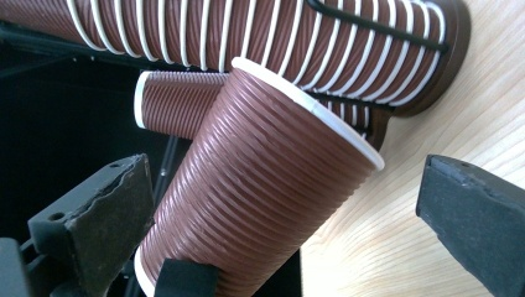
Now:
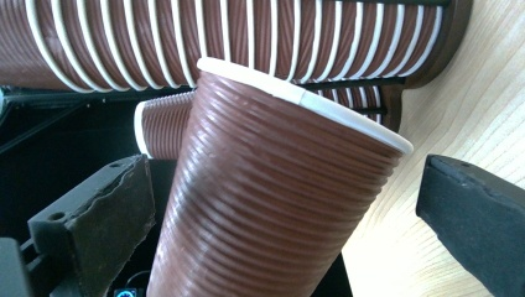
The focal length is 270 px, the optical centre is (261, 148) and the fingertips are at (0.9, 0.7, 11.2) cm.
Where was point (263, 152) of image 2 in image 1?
[275, 141]
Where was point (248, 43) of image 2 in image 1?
[266, 43]
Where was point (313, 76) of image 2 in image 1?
[316, 86]
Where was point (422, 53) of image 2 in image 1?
[414, 89]
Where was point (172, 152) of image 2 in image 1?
[166, 127]
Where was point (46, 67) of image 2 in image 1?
[68, 17]
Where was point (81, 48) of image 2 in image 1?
[107, 8]
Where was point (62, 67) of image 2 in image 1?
[83, 21]
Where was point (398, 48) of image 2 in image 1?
[395, 79]
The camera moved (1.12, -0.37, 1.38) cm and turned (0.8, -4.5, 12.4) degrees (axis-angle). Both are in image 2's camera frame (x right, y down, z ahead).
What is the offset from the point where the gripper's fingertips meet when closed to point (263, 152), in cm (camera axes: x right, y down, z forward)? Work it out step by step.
Same point in image 1: (275, 141)
Lens distortion: small
With the camera's turn undone = (275, 141) rotated by (-0.8, 4.5, -12.4) degrees = (295, 140)
Parallax in x = 295 − 263 = 32 px
Pixels from centre = 295 − 261 = 34 px
Depth = (focal length × move right − pixels from centre × move ahead) ÷ parallax = (270 × 1.12 − 34 × 1.38) ÷ 32 = (302.4 − 46.92) ÷ 32 = 255.48 ÷ 32 = 8.0 cm
Right of the camera = (x − centre x) × depth ÷ focal length = (263 − 261) × 8.0 ÷ 270 = 0.1 cm
Down from the camera = (y − centre y) × depth ÷ focal length = (152 − 148) × 8.0 ÷ 270 = 0.1 cm
Offset = (right, down, depth) − fingertips = (0.1, 0.1, 8.0) − (0.9, 0.7, 11.2) = (-0.8, -0.6, -3.2) cm
Between the fingers? maybe
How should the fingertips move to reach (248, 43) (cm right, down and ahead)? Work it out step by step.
Same point in image 1: (266, 43)
Lens distortion: small
With the camera's turn undone = (266, 43) rotated by (-0.8, 4.5, -12.4) degrees = (265, 46)
Parallax in x = 265 − 248 = 17 px
Pixels from centre = 265 − 261 = 4 px
Depth = (focal length × move right − pixels from centre × move ahead) ÷ parallax = (270 × 1.12 − 4 × 1.38) ÷ 17 = (302.4 − 5.52) ÷ 17 = 296.88 ÷ 17 = 17.5 cm
Right of the camera = (x − centre x) × depth ÷ focal length = (248 − 261) × 17.5 ÷ 270 = -0.8 cm
Down from the camera = (y − centre y) × depth ÷ focal length = (43 − 148) × 17.5 ÷ 270 = -6.8 cm
Offset = (right, down, depth) − fingertips = (-0.8, -6.8, 17.5) − (0.9, 0.7, 11.2) = (-1.7, -7.5, 6.3) cm
Between the fingers? no
